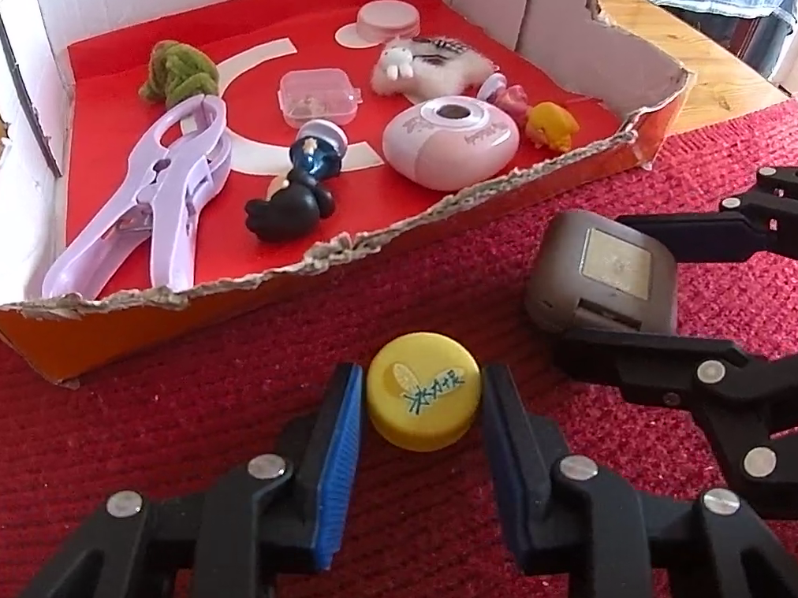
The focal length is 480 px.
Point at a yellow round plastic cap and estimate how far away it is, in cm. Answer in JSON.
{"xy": [422, 382], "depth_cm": 11.4}
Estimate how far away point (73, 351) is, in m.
0.109
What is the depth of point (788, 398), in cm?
7.9
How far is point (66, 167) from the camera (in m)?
0.182
